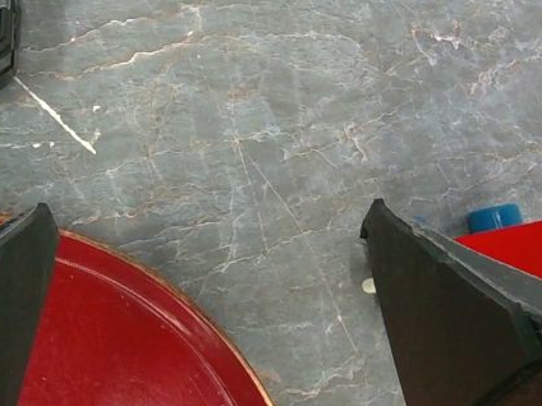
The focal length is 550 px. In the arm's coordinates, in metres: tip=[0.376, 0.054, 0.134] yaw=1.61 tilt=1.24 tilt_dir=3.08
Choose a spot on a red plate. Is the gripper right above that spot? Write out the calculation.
Red plate: at (141, 388)
Going straight down, the gripper lands at: (149, 265)
Error right in the picture ≈ 0.003 m
Error up in the picture ≈ -0.051 m
Picture right, in the arm's axes = (cos(yaw), sin(yaw)) = (cos(1.61), sin(1.61)) = (-0.039, 0.999)
Picture up, in the arm's axes = (-sin(yaw), cos(yaw)) = (-0.999, -0.039)
Move = error right × picture right + error up × picture up = 0.003 × (-0.039, 0.999) + (-0.051) × (-0.999, -0.039) = (0.051, 0.005) m
Target = tip + move = (0.376, 0.054) + (0.051, 0.005) = (0.427, 0.059) m
Length of the move = √(0.051² + 0.005²) = 0.051 m
Lined up (within 0.02 m)? 0.051 ≥ 0.02, so no
